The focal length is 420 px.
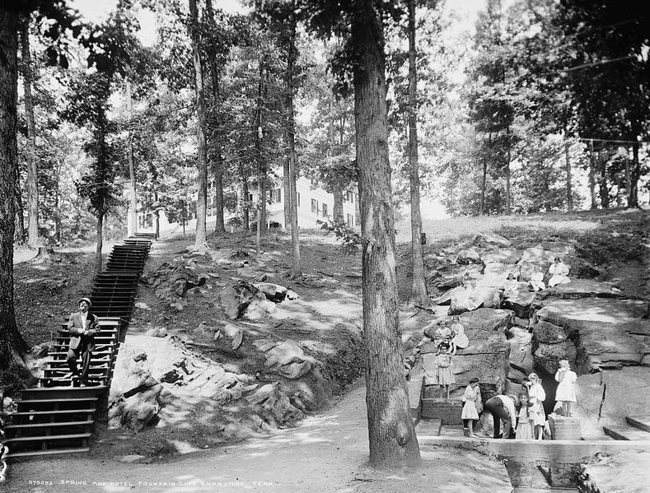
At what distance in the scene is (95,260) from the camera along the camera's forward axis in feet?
68.5

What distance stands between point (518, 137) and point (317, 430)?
8.28 meters

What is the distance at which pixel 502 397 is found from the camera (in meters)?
10.1

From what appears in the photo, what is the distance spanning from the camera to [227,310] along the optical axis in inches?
615

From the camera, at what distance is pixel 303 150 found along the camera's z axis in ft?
106

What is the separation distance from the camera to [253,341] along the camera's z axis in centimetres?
1386

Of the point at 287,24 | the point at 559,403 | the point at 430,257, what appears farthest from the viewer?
the point at 430,257

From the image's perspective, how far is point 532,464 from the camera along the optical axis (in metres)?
8.62

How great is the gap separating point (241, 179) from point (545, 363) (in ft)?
78.6

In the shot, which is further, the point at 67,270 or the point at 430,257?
the point at 430,257

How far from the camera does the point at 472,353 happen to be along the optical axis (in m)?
13.0

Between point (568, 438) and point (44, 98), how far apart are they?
26.0m

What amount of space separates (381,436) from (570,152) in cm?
511

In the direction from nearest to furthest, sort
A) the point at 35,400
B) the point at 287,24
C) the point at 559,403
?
the point at 287,24, the point at 35,400, the point at 559,403

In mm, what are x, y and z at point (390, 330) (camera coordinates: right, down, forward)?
(1043, 1347, 6742)

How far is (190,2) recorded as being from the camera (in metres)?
21.8

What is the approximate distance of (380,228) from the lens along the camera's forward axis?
6.93 metres

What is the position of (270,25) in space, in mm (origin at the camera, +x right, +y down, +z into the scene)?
(-1158, -4721, 8961)

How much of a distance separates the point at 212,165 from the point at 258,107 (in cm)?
602

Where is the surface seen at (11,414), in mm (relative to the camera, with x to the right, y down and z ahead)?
(-5878, 3156, 7898)

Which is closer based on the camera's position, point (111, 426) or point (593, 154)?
point (593, 154)

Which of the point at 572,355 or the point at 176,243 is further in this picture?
the point at 176,243

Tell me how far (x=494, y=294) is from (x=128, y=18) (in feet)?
49.4
